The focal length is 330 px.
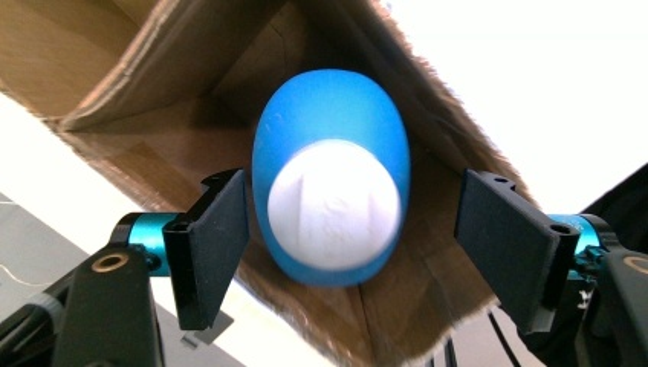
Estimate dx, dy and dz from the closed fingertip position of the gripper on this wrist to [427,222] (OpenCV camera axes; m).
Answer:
(0.047, 0.015, 0.070)

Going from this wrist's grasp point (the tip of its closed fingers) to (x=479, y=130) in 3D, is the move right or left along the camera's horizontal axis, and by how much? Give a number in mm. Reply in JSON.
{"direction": "right", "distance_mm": 39}

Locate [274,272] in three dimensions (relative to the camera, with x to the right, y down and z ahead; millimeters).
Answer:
(-20, 38, 137)

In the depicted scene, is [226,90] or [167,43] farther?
[226,90]

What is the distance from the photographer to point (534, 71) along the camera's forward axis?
0.259 m

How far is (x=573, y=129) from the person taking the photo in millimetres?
274

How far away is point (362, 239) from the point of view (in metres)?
0.100

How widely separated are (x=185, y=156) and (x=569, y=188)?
0.313 m

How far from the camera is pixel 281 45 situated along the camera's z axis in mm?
250

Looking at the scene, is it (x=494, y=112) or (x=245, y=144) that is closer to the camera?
(x=245, y=144)

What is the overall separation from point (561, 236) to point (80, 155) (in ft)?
0.433

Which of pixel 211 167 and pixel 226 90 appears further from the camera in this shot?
pixel 226 90

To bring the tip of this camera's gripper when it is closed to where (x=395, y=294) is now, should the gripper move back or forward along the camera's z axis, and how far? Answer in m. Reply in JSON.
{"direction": "forward", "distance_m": 0.055}

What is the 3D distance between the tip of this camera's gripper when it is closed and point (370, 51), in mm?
70

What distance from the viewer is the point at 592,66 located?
259mm

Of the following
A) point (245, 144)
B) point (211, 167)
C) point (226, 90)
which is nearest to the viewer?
point (211, 167)

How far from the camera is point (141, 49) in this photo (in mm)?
98

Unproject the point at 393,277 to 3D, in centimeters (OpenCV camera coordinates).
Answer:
(3.8, 5.1, 17.7)

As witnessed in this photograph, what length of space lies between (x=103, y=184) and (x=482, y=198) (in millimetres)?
324

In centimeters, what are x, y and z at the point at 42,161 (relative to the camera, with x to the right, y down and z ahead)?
(-25.2, -1.9, 29.5)

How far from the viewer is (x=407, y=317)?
0.154 meters

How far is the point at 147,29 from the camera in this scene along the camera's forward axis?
97 millimetres

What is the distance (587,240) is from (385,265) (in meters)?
0.118

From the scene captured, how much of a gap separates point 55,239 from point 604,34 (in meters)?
0.513

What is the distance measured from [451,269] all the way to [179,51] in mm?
148

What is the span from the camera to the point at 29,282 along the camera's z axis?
0.329 meters

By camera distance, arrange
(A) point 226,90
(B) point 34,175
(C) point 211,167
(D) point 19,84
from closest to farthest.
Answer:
(D) point 19,84 → (C) point 211,167 → (A) point 226,90 → (B) point 34,175
